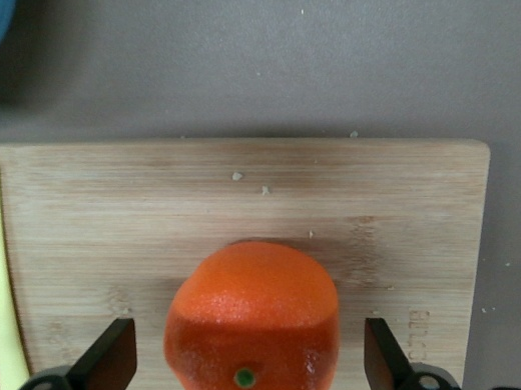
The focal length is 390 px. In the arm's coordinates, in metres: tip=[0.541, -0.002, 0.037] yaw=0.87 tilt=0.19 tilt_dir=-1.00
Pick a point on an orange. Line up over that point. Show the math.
Orange: pixel (252, 328)
Where the gripper would land: (251, 326)
Error right in the picture ~ 0.003 m
Error up in the picture ~ 0.014 m
Picture right, in the arm's axes = (cos(yaw), sin(yaw)) = (cos(0.87), sin(0.87)) = (0.645, 0.764)
Picture up, in the arm's axes = (-sin(yaw), cos(yaw)) = (-0.764, 0.645)
Move = error right * picture right + error up * picture up = 0.003 * (0.645, 0.764) + 0.014 * (-0.764, 0.645) = (-0.009, 0.011) m
Target = tip + move = (0.541, -0.002) + (-0.009, 0.011) = (0.532, 0.009) m
Distance to move = sqrt((-0.009)**2 + 0.011**2) = 0.014 m
Already lined up (within 0.02 m)? 0.014 < 0.02, so yes
